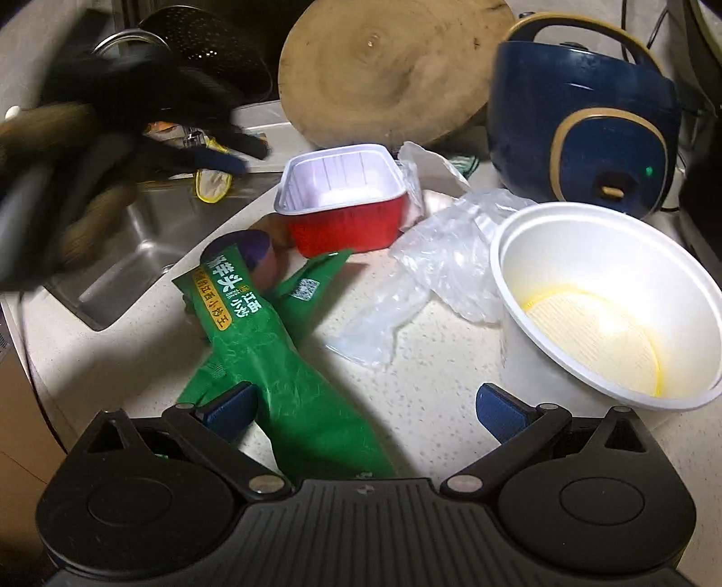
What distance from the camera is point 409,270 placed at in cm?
23.9

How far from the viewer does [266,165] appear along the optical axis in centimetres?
55.8

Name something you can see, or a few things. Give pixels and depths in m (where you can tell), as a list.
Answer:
- round wooden board [388, 63]: 0.379 m
- green snack bag [271, 352]
- blue rice cooker [582, 118]: 0.190 m
- purple-topped cup [260, 260]: 0.254 m
- white counter [433, 375]: 0.196 m

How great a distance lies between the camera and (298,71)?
453 mm

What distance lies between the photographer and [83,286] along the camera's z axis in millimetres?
671

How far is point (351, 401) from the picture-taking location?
7.43 inches

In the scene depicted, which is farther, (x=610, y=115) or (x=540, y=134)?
(x=540, y=134)

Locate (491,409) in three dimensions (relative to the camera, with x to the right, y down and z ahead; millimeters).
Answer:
(47, 40, 116)

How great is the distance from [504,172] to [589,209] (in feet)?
0.454

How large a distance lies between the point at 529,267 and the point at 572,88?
15.3 cm

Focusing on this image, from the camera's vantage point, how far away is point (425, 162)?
0.866 feet

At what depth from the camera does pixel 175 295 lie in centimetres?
29.0

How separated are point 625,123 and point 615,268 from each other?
0.380ft

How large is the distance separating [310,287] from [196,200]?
20.66 inches

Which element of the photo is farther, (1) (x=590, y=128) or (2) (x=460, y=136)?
(2) (x=460, y=136)

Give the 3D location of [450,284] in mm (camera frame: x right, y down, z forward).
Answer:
(58, -13, 228)

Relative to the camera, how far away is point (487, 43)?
0.996ft

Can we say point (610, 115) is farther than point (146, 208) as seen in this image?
No
